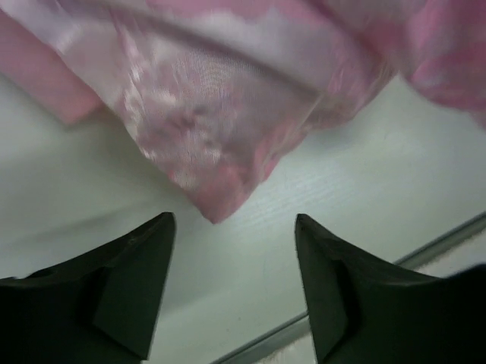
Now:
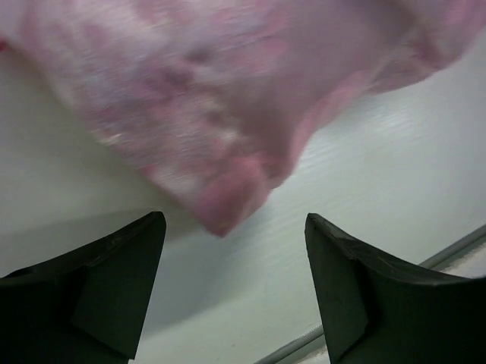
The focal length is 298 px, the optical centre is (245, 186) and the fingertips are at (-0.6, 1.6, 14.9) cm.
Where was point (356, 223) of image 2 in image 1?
[348, 218]
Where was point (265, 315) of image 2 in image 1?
[265, 292]
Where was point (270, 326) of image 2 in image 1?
[270, 302]
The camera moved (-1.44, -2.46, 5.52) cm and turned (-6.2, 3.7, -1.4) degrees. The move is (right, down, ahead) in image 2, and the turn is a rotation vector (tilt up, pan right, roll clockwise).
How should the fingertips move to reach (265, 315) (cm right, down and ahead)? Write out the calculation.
Match in image 1: (265, 292)
Lens distortion: small
Without the rotation = (265, 292) rotated by (6.2, -3.7, 1.4) degrees = (243, 257)
Parallax in y = 257 − 315 = -58 px
Pixels from centre = 257 − 186 = 71 px
Depth = (focal length × move down − pixels from centre × move ahead) / parallax = (298 × (-2.46) − 71 × 5.52) / (-58) = (-733.08 − 391.92) / (-58) = -1125 / (-58) = 19.4 cm
Right of the camera = (x − centre x) × depth / focal length = (265 − 245) × 19.4 / 298 = 1.3 cm
Down from the camera = (y − centre y) × depth / focal length = (315 − 186) × 19.4 / 298 = 8.4 cm
From the fingertips = (right, down, depth) − fingertips = (1.3, 8.4, 19.4) − (-0.6, 1.6, 14.9) = (1.9, 6.8, 4.5) cm
Is that point where the fingertips would close? no
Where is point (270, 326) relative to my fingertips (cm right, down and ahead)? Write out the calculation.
Match in image 1: (270, 302)
Lens distortion: small
Without the rotation = (270, 302) rotated by (6.2, -3.7, 1.4) degrees = (248, 266)
Parallax in y = 266 − 326 = -60 px
Pixels from centre = 266 − 186 = 80 px
Depth = (focal length × move down − pixels from centre × move ahead) / parallax = (298 × (-2.46) − 80 × 5.52) / (-60) = (-733.08 − 441.6) / (-60) = -1174.68 / (-60) = 19.6 cm
Right of the camera ≈ 1.7 cm
Down from the camera ≈ 9.4 cm
From the fingertips = (right, down, depth) − fingertips = (1.7, 9.4, 19.6) − (-0.6, 1.6, 14.9) = (2.3, 7.8, 4.7) cm
Is that point where the fingertips would close? no
